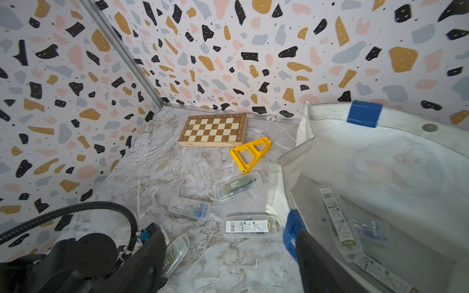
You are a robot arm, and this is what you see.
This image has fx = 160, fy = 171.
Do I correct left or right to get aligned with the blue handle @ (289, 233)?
right
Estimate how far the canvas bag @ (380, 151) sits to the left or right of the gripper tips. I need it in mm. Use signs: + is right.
251
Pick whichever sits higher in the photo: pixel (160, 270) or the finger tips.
the finger tips
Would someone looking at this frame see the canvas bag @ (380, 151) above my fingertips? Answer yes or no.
yes
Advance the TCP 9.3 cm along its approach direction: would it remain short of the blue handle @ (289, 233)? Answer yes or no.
no
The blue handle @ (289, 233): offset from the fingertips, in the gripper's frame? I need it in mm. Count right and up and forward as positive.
[69, -89, 71]
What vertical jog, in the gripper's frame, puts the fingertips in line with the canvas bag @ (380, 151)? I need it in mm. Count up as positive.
-45
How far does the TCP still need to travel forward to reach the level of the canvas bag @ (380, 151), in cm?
18.2
